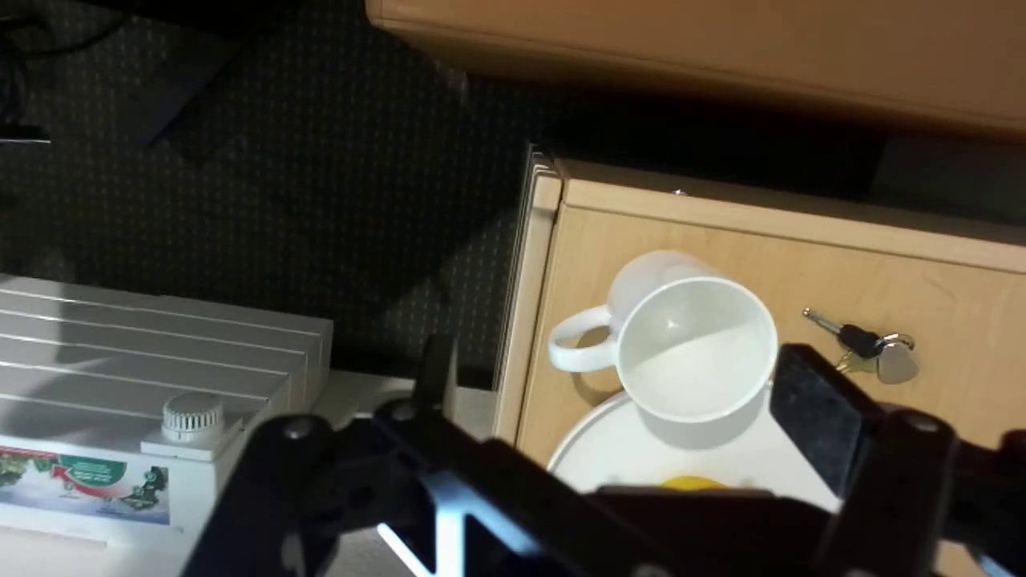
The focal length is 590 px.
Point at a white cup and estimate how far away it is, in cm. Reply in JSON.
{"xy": [689, 347], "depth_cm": 41.5}
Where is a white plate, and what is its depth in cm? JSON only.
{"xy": [625, 447], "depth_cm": 46.8}
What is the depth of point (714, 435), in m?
0.464
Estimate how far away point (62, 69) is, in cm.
108.0
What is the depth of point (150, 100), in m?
1.054
